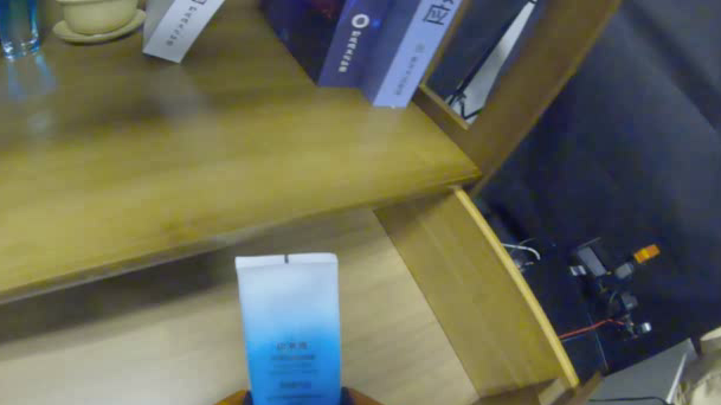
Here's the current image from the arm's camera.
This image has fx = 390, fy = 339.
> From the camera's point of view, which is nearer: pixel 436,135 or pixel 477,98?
pixel 436,135
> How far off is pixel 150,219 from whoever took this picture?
about 6.8 inches
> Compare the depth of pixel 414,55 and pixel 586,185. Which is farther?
pixel 586,185
